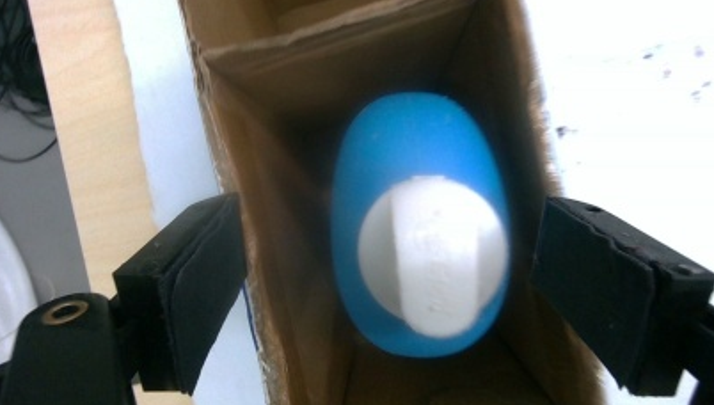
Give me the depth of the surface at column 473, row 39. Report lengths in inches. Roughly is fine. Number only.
5

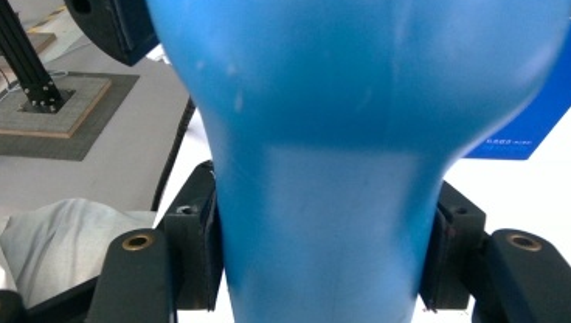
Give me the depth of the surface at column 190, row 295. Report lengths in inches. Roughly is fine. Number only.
3

